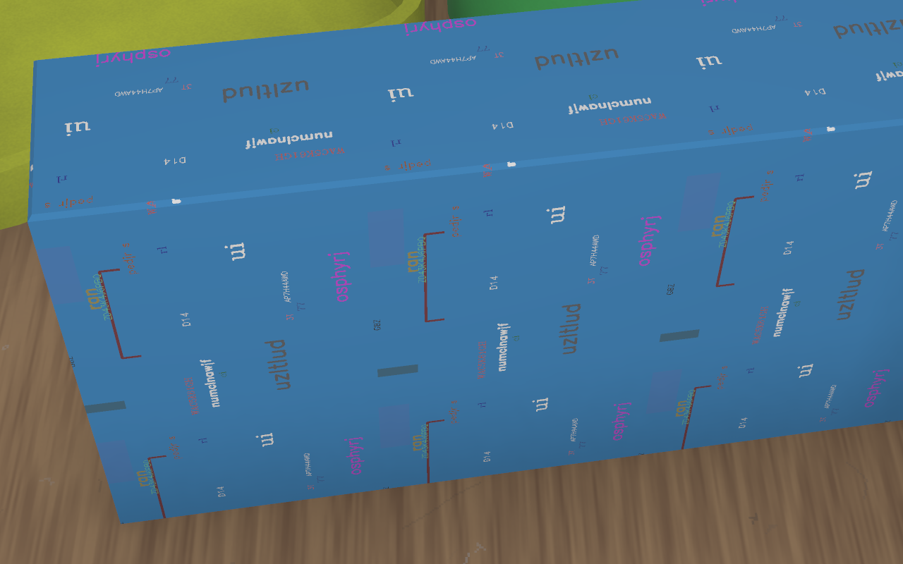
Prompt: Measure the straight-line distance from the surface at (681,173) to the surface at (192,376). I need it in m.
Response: 0.095

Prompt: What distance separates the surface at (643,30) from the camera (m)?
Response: 0.265

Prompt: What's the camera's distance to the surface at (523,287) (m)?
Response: 0.267

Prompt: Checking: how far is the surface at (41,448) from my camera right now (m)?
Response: 0.316

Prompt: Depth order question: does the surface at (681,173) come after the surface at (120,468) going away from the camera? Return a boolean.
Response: false

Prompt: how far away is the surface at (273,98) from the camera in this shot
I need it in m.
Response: 0.253

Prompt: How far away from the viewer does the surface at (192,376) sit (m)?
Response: 0.270

